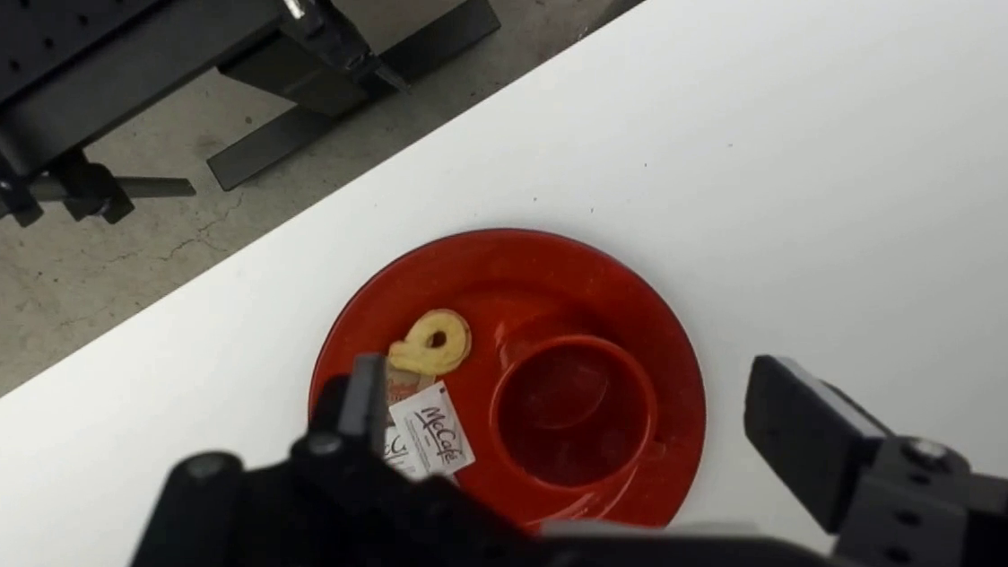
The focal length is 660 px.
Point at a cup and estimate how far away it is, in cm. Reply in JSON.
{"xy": [576, 399], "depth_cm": 43.5}
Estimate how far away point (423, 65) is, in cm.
122.0
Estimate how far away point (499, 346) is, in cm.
44.2
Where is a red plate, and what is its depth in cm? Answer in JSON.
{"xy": [516, 278], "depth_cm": 42.6}
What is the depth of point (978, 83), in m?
0.392
